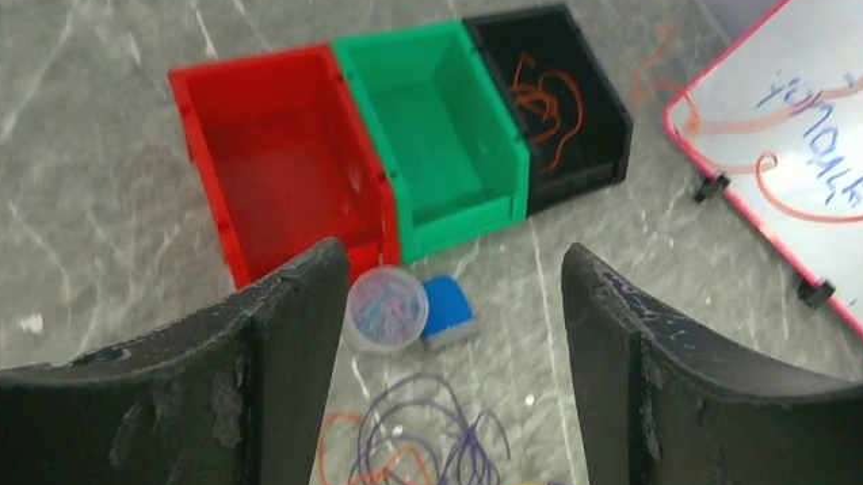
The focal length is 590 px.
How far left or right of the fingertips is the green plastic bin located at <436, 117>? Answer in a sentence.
Measured sideways from the fingers, the position of the green plastic bin located at <436, 117> is 4 centimetres to the left.
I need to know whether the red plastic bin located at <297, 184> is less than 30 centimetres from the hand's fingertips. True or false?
false
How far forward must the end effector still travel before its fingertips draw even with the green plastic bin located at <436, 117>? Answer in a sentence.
Only counting the approach direction, the green plastic bin located at <436, 117> is forward of the fingertip plane by 32 centimetres.
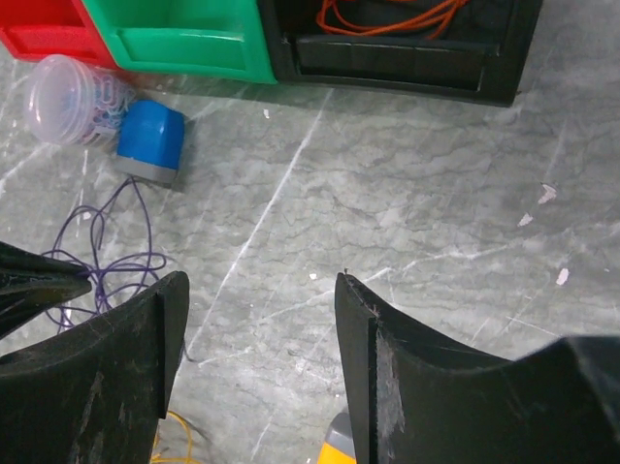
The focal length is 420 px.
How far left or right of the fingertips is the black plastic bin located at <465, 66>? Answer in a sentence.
Measured sideways from the fingers, the position of the black plastic bin located at <465, 66> is 9 centimetres to the right.
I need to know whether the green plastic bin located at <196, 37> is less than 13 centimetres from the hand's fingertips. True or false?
false
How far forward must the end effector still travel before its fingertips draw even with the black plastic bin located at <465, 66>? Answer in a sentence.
Only counting the approach direction, the black plastic bin located at <465, 66> is forward of the fingertip plane by 9 centimetres.
